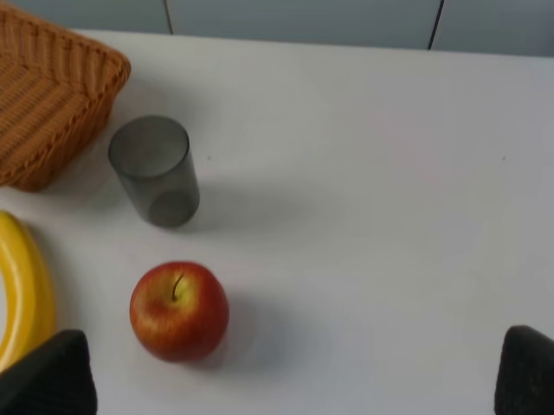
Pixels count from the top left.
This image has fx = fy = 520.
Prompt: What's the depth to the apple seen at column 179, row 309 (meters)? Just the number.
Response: 0.408

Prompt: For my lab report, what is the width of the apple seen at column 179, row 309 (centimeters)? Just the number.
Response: 7.8

